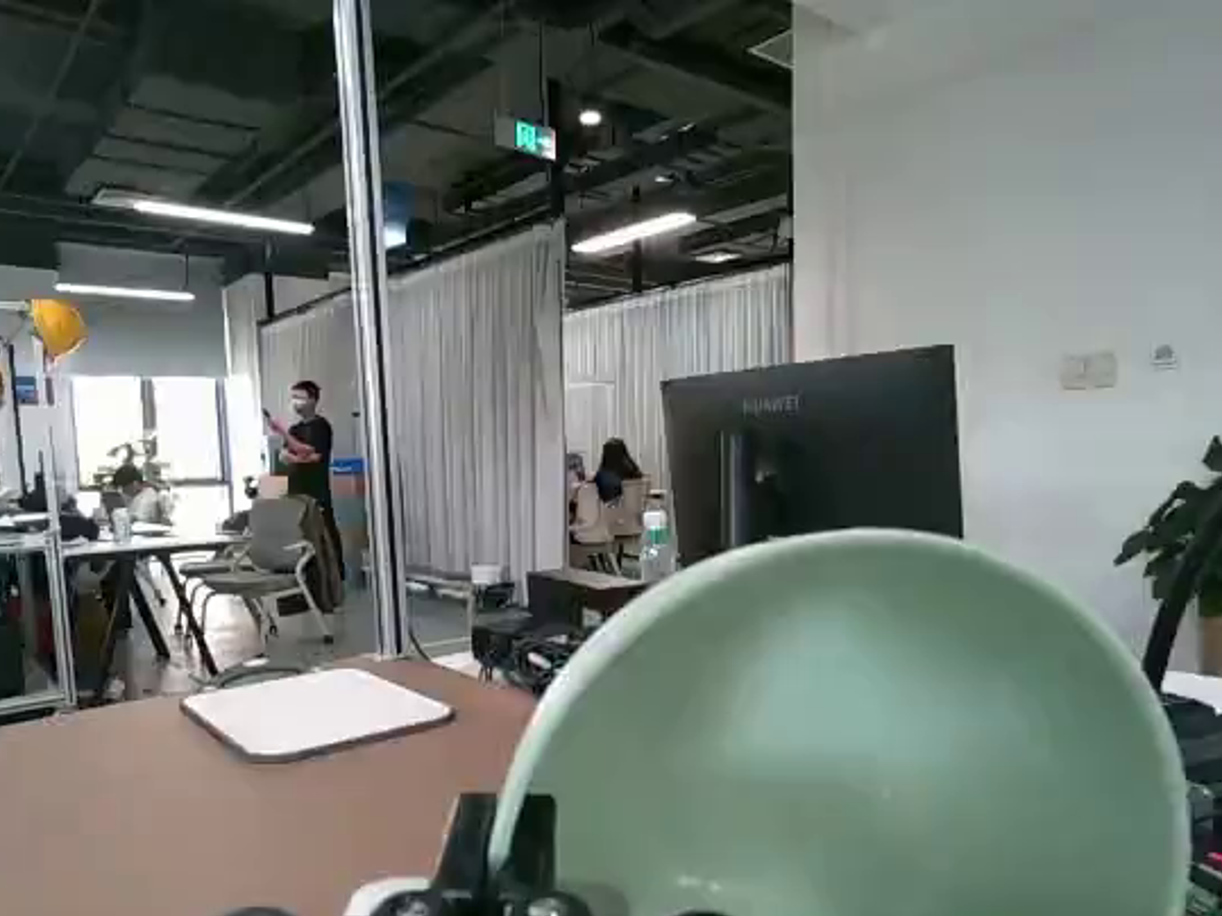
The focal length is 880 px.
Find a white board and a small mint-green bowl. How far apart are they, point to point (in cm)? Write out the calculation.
White board: pixel (336, 708), depth ~ 105.2 cm
Small mint-green bowl: pixel (871, 747), depth ~ 17.4 cm
Gap in the image plane ~ 35.4 cm
Depth gap = 105.2 - 17.4 = 87.8 cm
Straight-line distance = sqrt(gap in the image plane**2 + depth gap**2) = sqrt(35.4**2 + 87.8**2) = 94.7 cm
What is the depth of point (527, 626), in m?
1.302
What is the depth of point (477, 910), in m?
0.121
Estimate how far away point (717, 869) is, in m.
0.179
